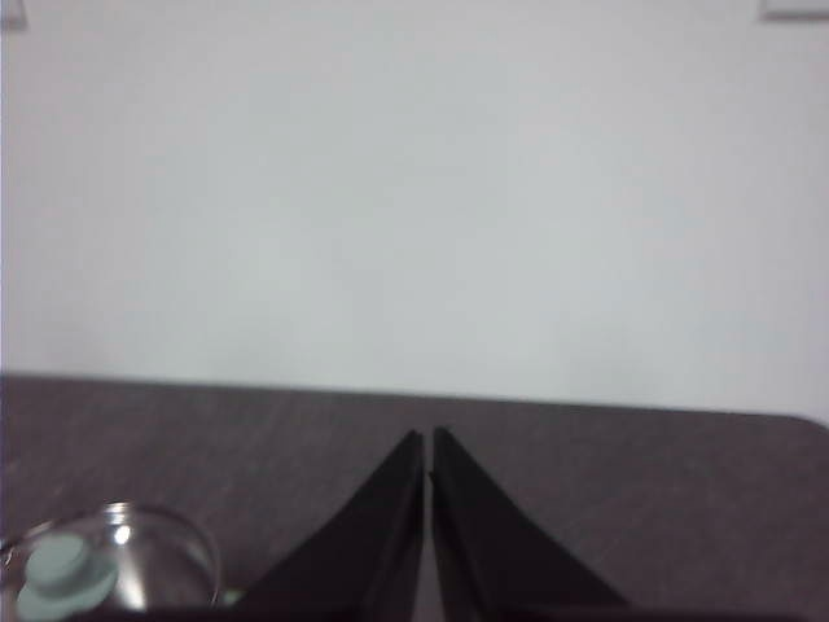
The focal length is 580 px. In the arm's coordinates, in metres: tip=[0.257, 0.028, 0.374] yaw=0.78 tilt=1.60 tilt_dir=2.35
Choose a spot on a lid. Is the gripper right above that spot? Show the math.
Lid: pixel (97, 570)
Spot straight below the gripper: below the picture
Offset right in the picture ≈ -0.187 m
Offset up in the picture ≈ 0.150 m
Picture right, in the arm's axes = (cos(yaw), sin(yaw)) = (cos(0.78), sin(0.78)) = (0.711, 0.703)
Picture up, in the arm's axes = (-sin(yaw), cos(yaw)) = (-0.703, 0.711)
Move = offset right × picture right + offset up × picture up = -0.187 × (0.711, 0.703) + 0.150 × (-0.703, 0.711) = (-0.238, -0.025) m
New position = tip + move = (0.257, 0.028) + (-0.238, -0.025) = (0.019, 0.003) m
Distance to move = √((-0.238)² + (-0.025)²) = 0.239 m
Lined up (within 0.02 m)? 0.239 ≥ 0.02, so no
